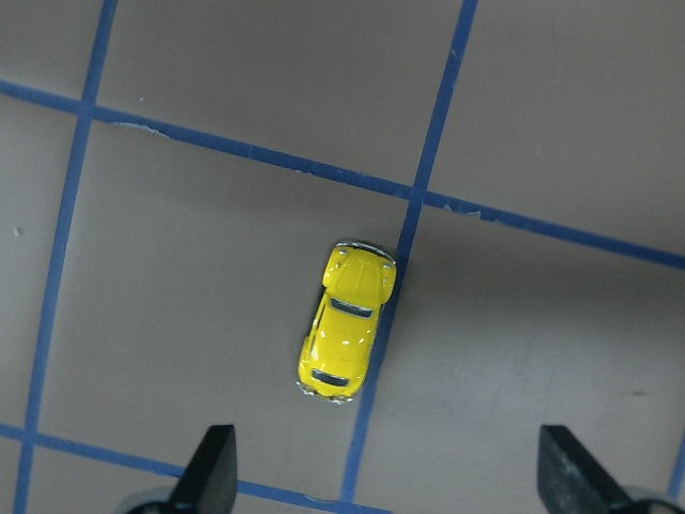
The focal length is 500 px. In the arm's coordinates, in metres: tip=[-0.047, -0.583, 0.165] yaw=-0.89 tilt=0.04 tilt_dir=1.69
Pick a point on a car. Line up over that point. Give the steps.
Car: at (360, 273)
Spot straight below the gripper: (374, 326)
Error right in the picture: about -0.009 m
Error up in the picture: about 0.033 m
Picture right, in the arm's axes = (cos(yaw), sin(yaw)) = (cos(-0.89), sin(-0.89)) = (0.629, -0.777)
Picture up, in the arm's axes = (-sin(yaw), cos(yaw)) = (0.777, 0.629)
Move = error right * picture right + error up * picture up = -0.009 * (0.629, -0.777) + 0.033 * (0.777, 0.629) = (0.020, 0.028) m
Goal = tip + move = (-0.047, -0.583) + (0.020, 0.028) = (-0.027, -0.555) m
Distance to move = sqrt(0.020^2 + 0.028^2) = 0.034 m
Lined up before moving (within 0.02 m)? 0.034 >= 0.02, so no
